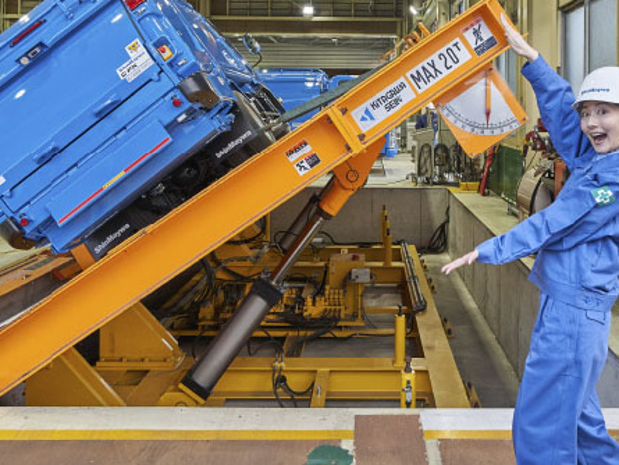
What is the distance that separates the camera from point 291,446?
3471 millimetres

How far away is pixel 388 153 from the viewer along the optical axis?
2457 centimetres

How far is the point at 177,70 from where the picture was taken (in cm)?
461

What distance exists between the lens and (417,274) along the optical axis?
9735 millimetres

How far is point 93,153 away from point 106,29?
2.57ft

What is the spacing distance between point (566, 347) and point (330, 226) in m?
11.7

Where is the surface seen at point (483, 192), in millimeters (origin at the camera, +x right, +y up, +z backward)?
(2983, 676, -12716)

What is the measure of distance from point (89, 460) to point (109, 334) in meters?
3.10

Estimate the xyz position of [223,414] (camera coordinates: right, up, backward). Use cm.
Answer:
(-46, -97, -387)

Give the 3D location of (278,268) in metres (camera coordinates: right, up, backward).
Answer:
(-0.24, -0.27, -5.65)

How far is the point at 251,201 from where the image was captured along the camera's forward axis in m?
4.68

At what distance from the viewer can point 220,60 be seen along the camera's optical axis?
19.4ft

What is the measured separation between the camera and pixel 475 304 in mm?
10055

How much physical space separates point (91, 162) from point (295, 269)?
5.91 metres

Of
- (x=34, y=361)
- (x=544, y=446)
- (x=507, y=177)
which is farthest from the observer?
(x=507, y=177)

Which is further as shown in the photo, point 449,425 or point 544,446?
point 449,425

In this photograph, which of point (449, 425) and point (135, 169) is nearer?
point (449, 425)

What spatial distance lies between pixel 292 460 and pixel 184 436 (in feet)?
1.98

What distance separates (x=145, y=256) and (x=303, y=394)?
222 centimetres

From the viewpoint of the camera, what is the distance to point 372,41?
3400 cm

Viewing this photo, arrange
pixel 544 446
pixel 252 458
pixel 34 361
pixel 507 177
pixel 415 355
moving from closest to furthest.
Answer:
1. pixel 544 446
2. pixel 252 458
3. pixel 34 361
4. pixel 415 355
5. pixel 507 177

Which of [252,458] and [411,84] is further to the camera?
[411,84]

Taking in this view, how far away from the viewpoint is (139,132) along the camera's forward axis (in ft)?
15.1
